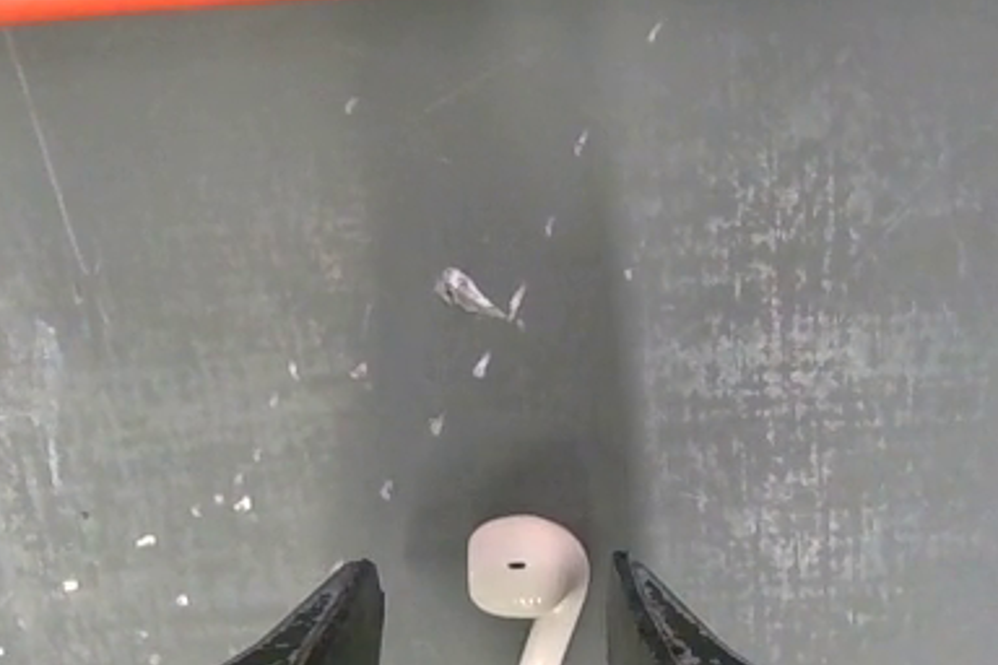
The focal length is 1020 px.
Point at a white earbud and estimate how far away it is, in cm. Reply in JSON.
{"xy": [528, 564], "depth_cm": 15.2}
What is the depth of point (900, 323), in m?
0.15
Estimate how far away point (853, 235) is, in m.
0.14
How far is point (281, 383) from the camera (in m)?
0.15
